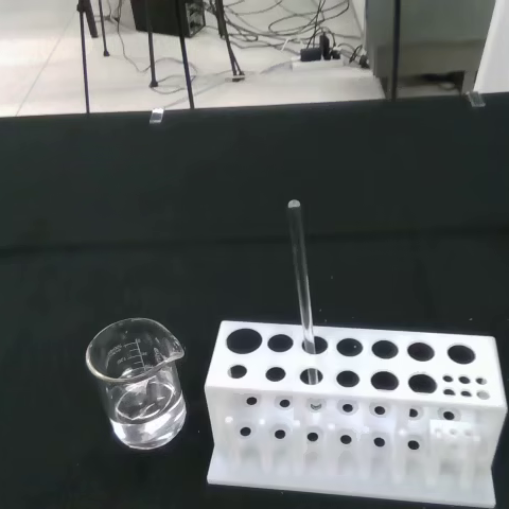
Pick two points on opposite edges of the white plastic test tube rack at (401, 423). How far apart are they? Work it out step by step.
Real span ≈ 22.5 cm
Opposite edges: (208, 401), (503, 423)
Apparent span = √((503 − 208)² + (423 − 401)²) = 296 px
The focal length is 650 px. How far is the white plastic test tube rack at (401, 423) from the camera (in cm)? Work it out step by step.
Distance = focal length × real span / apparent span = 650 × 22.5 / 296 = 49.4 cm
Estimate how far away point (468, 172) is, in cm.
85.9
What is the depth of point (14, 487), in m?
0.538
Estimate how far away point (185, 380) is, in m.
0.616
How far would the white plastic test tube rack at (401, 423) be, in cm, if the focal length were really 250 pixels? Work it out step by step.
Distance = focal length × real span / apparent span = 250 × 22.5 / 296 = 19.0 cm
